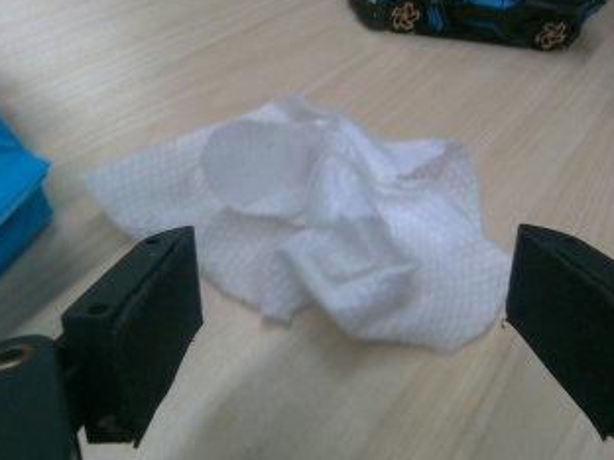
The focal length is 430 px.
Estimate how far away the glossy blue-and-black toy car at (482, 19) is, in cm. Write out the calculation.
Actual span ≈ 12.9 cm
Opposite edges: (363, 19), (585, 19)
Span in the image = 585 - 363 = 222 px
Distance from the camera = focal length × actual span / span in the image = 430 × 12.9 / 222 = 25.0 cm
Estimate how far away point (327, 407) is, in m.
0.131
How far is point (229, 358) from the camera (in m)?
0.138
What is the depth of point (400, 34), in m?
0.257
